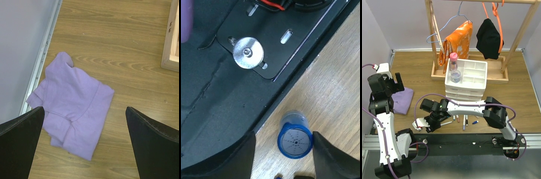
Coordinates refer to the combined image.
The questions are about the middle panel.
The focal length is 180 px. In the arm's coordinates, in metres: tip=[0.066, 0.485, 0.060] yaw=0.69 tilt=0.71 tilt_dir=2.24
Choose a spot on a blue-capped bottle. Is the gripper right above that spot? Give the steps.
Blue-capped bottle: at (294, 140)
Where the gripper would land: (283, 136)
Gap right in the image ≈ 0.009 m
Gap up in the image ≈ 0.000 m
Image right, in the arm's axes = (cos(yaw), sin(yaw)) = (cos(0.69), sin(0.69)) = (0.771, 0.637)
Image up, in the arm's axes = (-sin(yaw), cos(yaw)) = (-0.637, 0.771)
Move = gap right × image right + gap up × image up = 0.009 × (0.771, 0.637) + 0.000 × (-0.637, 0.771) = (0.007, 0.006) m
Target = tip + move = (0.066, 0.485) + (0.007, 0.006) = (0.073, 0.491) m
Length of the move = √(0.007² + 0.006²) = 0.009 m
Lined up (within 0.02 m)? 0.009 < 0.02, so yes
